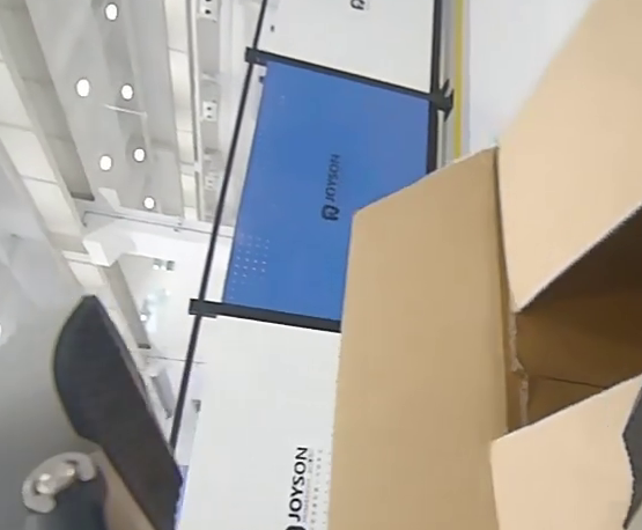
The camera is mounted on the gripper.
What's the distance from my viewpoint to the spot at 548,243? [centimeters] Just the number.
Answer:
25.4
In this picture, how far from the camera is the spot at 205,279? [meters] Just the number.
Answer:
2.540
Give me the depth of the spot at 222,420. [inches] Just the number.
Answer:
90.5
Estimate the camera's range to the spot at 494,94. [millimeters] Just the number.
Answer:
2508
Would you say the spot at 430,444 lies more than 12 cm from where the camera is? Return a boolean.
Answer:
True
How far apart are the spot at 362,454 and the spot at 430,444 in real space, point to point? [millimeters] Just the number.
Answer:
49
